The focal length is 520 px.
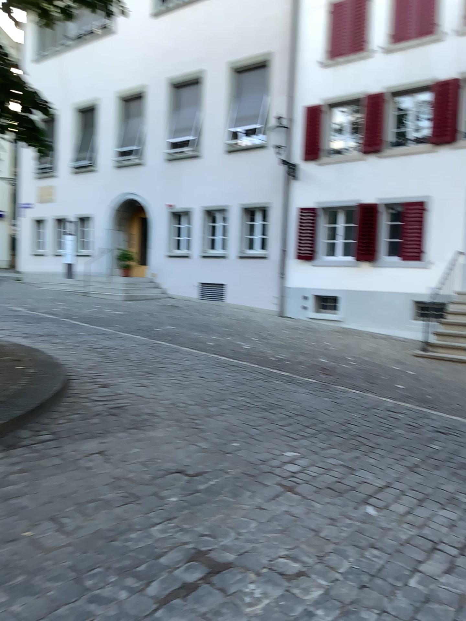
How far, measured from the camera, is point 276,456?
156 inches

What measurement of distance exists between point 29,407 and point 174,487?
161 centimetres

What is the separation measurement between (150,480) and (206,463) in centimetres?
52

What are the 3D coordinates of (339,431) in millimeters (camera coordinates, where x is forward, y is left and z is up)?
(4824, -1002, -1192)

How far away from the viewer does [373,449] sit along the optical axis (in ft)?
14.5

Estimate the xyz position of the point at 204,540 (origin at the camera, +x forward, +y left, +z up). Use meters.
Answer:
(2.56, 0.14, -1.17)

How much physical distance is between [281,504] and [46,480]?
139 centimetres

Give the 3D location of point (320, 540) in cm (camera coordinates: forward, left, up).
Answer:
(268, -46, -123)

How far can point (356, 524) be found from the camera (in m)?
2.93

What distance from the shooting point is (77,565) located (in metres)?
2.23

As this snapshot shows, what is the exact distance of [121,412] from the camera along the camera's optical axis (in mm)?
4484

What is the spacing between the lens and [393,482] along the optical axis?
367cm

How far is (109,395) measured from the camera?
4.93m

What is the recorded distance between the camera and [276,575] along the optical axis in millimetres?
2330

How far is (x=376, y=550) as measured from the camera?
2.65m
